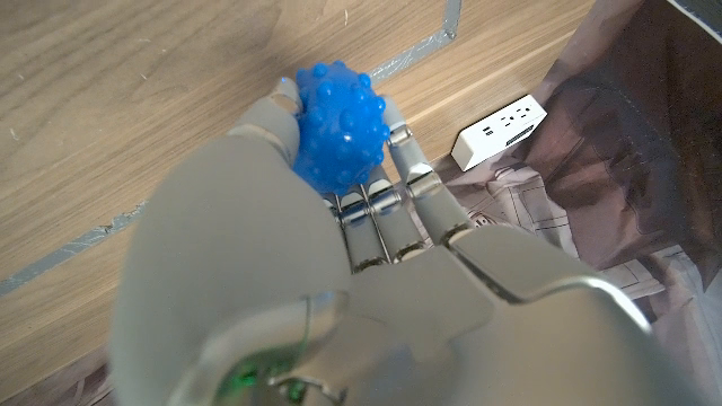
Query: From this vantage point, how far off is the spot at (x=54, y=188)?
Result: Approximately 19.4 cm.
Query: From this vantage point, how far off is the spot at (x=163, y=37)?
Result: Approximately 14.9 cm.
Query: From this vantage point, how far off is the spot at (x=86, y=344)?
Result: Approximately 45.0 cm.
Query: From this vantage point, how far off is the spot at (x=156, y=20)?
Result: Approximately 14.2 cm.
